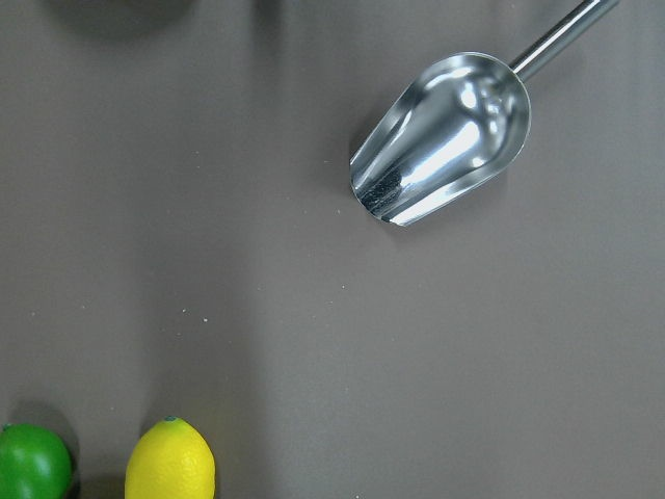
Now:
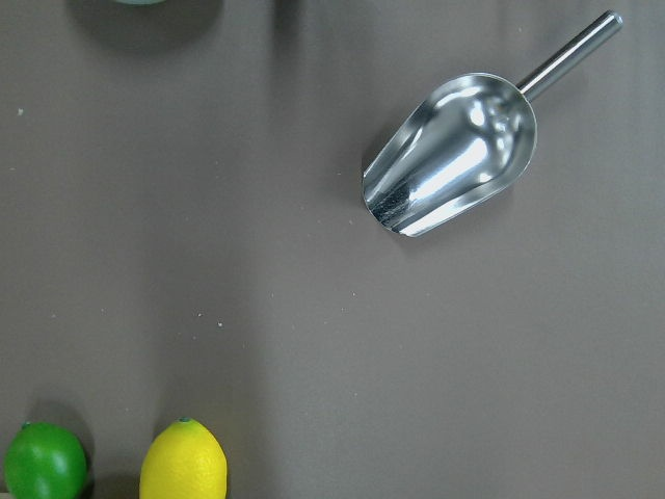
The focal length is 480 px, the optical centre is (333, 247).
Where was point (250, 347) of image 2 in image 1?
[237, 343]
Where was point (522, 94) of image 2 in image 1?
[515, 73]
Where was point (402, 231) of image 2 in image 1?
[393, 220]
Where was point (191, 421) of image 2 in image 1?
[177, 420]
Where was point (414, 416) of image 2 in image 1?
[407, 410]
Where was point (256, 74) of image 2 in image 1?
[236, 58]
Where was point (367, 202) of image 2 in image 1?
[355, 190]
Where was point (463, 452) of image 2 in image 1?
[459, 446]
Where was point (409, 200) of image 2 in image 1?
[400, 186]
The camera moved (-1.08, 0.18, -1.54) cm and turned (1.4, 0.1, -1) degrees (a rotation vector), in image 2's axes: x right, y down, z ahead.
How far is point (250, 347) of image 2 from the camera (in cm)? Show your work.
In image 1: (237, 343)
Lens distortion: small
Without the rotation = (237, 343) rotated by (-1.4, -0.1, 1) degrees = (234, 354)
Shift in x = 234 - 250 = -16 px
Pixels from centre = 234 - 333 = -99 px
Depth = (focal length * move right - pixels from centre * move ahead) / shift = (480 * (-1.08) - (-99) * (-1.54)) / (-16) = (-518.4 - 152.46) / (-16) = -670.86 / (-16) = 41.9 cm
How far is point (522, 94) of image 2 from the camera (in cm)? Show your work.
In image 1: (515, 73)
Lens distortion: small
Without the rotation = (515, 73) rotated by (-1.4, -0.1, 1) degrees = (515, 89)
Shift in x = 515 - 522 = -7 px, too small to triangulate
Depth: about 38.3 cm
